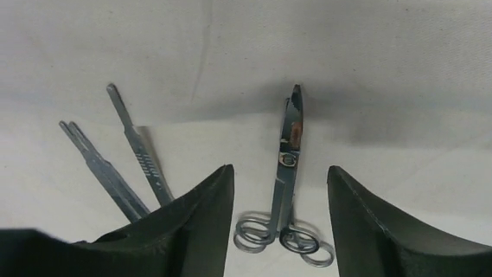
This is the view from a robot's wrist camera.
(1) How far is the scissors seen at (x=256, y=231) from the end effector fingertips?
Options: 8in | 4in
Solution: 4in
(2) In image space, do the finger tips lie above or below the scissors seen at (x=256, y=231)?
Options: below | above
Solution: above
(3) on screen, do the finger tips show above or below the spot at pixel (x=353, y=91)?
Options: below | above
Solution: below
